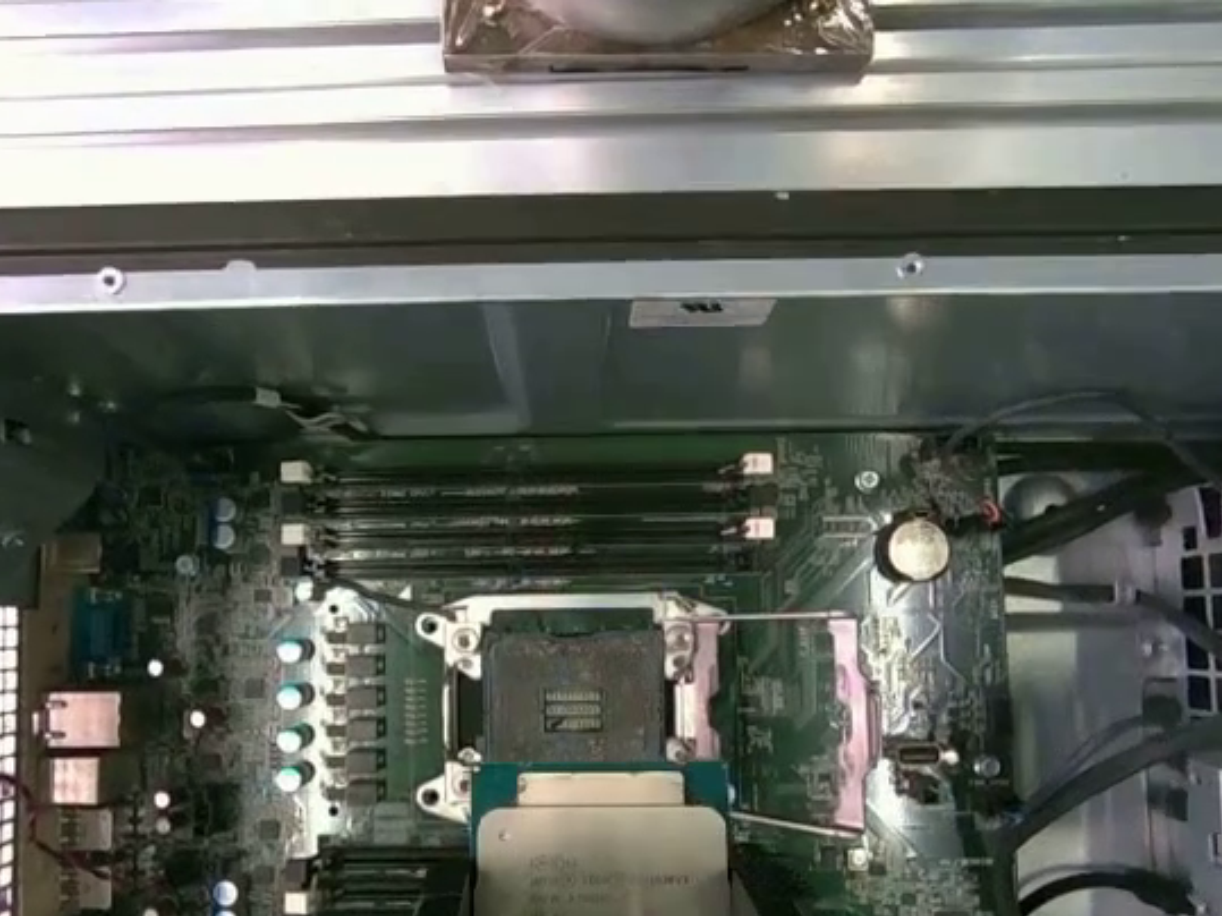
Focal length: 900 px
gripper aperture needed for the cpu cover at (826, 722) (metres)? 0.049m.
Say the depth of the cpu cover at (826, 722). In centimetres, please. 29.4cm.
